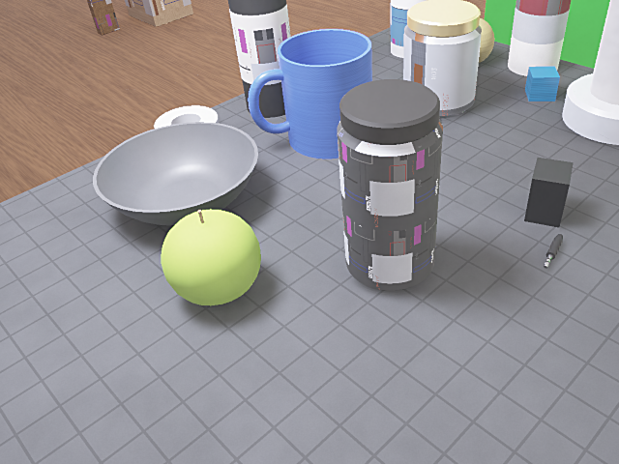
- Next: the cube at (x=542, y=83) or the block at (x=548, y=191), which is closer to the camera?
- the block
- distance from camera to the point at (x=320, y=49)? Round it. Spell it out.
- sixty centimetres
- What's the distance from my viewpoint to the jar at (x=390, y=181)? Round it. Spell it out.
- thirty-six centimetres
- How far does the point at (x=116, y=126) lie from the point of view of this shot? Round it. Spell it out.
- two hundred thirty-six centimetres
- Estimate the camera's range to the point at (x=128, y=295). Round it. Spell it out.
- forty-six centimetres
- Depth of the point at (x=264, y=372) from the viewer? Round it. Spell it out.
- thirty-nine centimetres
